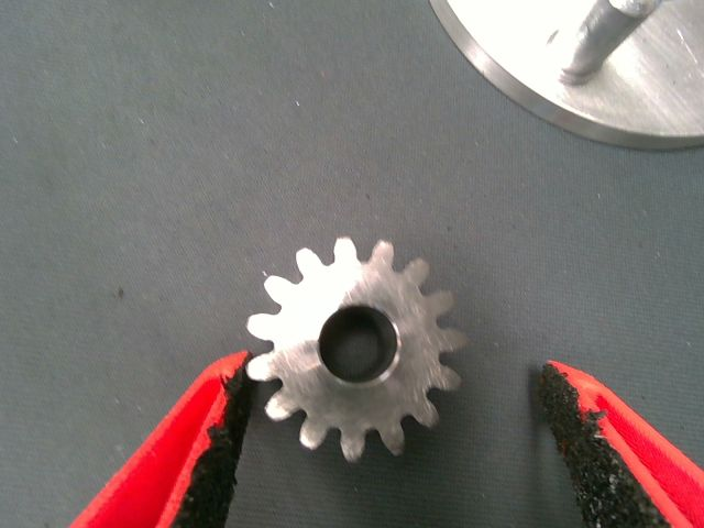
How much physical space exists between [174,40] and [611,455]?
0.137 meters

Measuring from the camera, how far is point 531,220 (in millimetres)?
114

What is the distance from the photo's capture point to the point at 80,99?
108mm

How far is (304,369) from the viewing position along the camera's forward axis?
0.252 ft

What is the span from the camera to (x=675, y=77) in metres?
0.119

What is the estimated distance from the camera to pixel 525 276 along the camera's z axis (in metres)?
0.111

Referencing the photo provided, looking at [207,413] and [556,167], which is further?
[556,167]

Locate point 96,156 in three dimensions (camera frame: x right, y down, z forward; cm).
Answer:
(-6.5, -2.8, 10.5)

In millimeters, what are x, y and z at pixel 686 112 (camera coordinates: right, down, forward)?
(91, -43, 118)

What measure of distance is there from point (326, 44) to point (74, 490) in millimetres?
124

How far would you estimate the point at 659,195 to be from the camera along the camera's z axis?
12.0cm

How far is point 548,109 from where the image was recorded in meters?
0.116

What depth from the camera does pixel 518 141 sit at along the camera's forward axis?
118 mm

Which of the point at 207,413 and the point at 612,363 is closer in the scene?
the point at 207,413

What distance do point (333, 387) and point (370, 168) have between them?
60mm

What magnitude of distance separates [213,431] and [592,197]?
0.110 m

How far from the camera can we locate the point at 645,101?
0.383ft

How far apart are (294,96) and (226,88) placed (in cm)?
1.8

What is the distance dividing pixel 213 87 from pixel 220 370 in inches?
2.88

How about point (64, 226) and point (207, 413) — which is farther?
point (64, 226)

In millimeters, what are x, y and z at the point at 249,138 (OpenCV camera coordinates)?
(-29, -34, 110)
